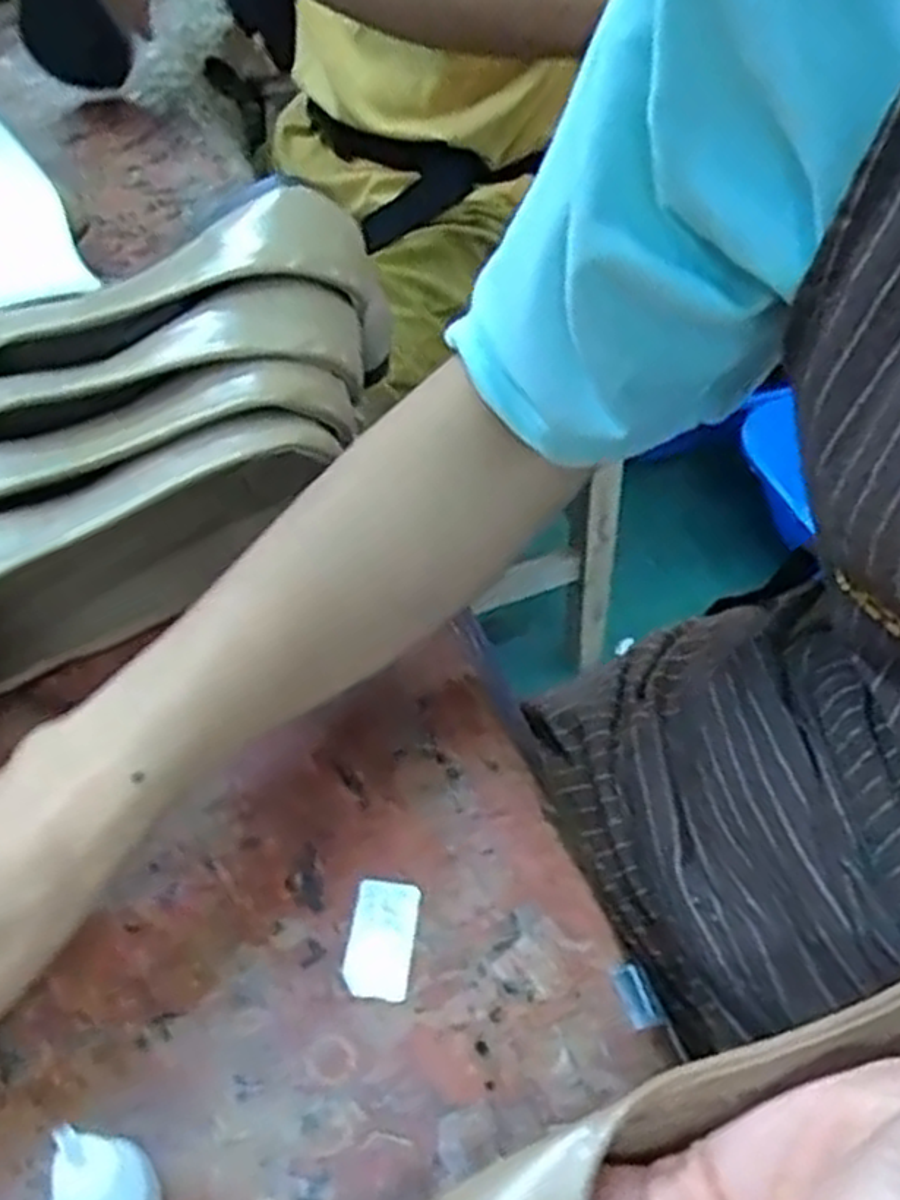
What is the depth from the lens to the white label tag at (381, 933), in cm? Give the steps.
Edges: (391, 880), (373, 1000)
Real size parallel to the image plane ~ 4.0 cm
Apparent size = sqrt((391 - 373)**2 + (1000 - 880)**2) = 121 px
Focal length ~ 1000 px
Depth = focal length * real size / apparent size = 1000 * 4.0 / 121 = 33.1 cm
